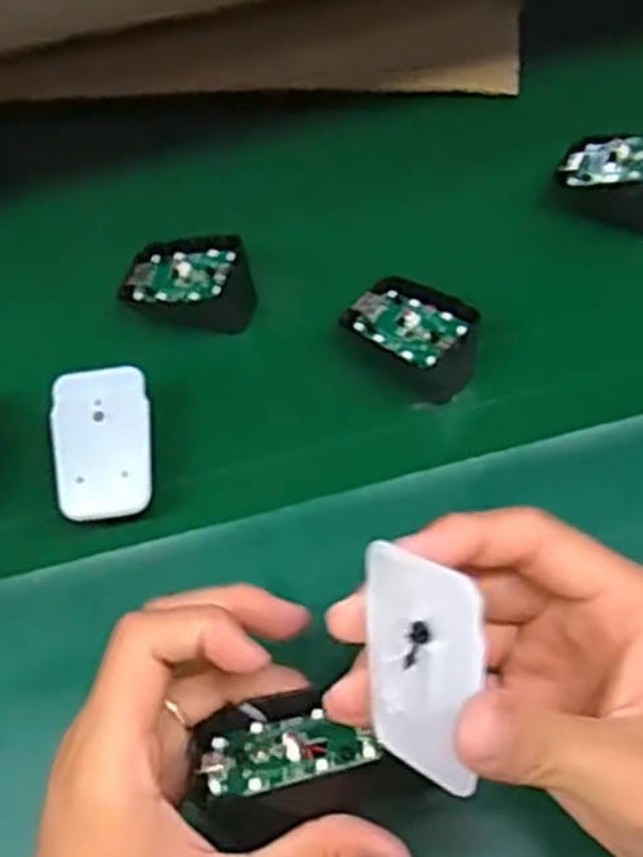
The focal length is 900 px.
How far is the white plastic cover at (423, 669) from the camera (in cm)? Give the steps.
Endpoints: (423, 558), (423, 777)
True span ≈ 6.2 cm
Span in pixels = 777 - 558 = 219 px
Depth = focal length × true span / span in pixels = 900 × 6.2 / 219 = 25.5 cm
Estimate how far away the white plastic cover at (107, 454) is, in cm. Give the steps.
Endpoints: (100, 369), (100, 522)
True span ≈ 7.1 cm
Span in pixels = 522 - 369 = 153 px
Depth = focal length × true span / span in pixels = 900 × 7.1 / 153 = 41.8 cm
